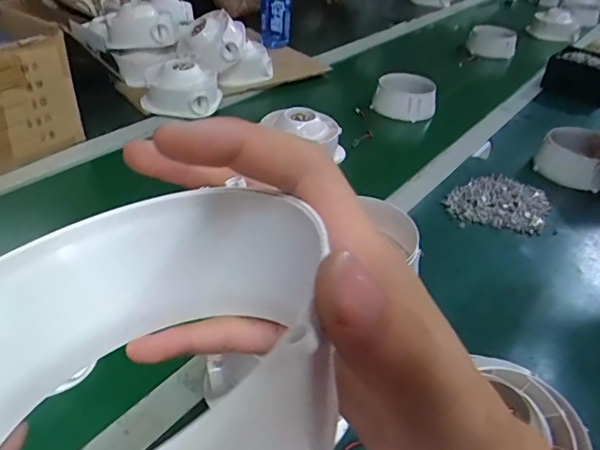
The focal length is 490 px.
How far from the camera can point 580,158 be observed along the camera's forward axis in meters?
0.73

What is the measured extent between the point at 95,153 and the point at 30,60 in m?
0.18

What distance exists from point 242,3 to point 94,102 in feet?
1.69

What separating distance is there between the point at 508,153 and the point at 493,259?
37.4cm

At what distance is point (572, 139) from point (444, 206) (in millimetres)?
242

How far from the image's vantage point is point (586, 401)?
47.2 centimetres

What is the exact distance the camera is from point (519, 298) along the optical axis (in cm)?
59.3

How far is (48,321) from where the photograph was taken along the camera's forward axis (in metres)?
0.17

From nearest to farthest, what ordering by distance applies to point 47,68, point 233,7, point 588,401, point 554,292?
point 588,401
point 554,292
point 47,68
point 233,7

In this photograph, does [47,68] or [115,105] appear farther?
[115,105]

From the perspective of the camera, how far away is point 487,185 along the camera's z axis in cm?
74.8

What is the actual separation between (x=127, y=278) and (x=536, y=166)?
0.76m

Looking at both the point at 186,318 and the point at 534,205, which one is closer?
the point at 186,318

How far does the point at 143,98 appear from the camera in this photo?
2.906 ft

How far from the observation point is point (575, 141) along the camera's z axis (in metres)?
0.76

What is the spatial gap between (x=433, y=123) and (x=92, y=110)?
691mm

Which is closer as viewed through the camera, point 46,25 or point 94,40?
point 46,25

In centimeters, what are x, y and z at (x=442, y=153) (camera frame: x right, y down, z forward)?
(28.8, -14.4, 99.4)

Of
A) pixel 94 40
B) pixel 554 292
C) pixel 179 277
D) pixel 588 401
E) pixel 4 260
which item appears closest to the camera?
pixel 4 260

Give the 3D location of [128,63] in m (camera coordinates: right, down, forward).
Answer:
(-0.331, -0.312, 0.949)

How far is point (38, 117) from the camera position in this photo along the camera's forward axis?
0.70 metres

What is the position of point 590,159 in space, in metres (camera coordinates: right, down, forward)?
(0.437, -0.099, 0.739)

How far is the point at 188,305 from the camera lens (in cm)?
19.2
